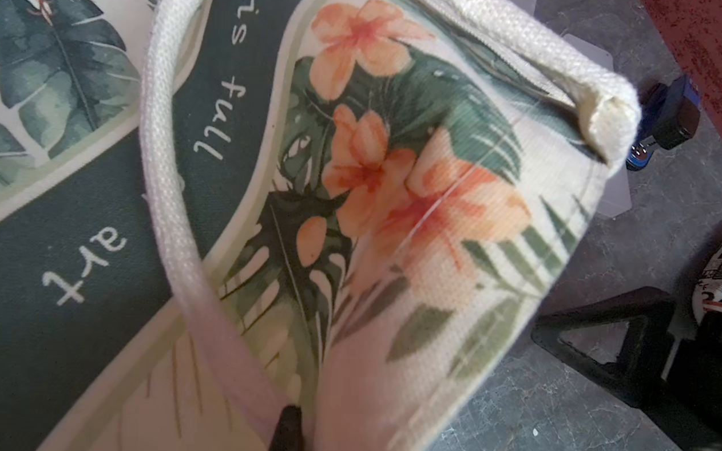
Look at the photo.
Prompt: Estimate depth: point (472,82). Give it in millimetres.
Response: About 103 millimetres

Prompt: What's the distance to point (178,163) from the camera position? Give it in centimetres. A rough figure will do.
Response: About 15 centimetres

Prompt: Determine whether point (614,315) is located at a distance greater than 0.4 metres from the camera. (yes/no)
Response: No

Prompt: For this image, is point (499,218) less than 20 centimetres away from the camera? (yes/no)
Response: Yes

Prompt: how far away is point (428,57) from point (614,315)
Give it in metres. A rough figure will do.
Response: About 0.20 metres

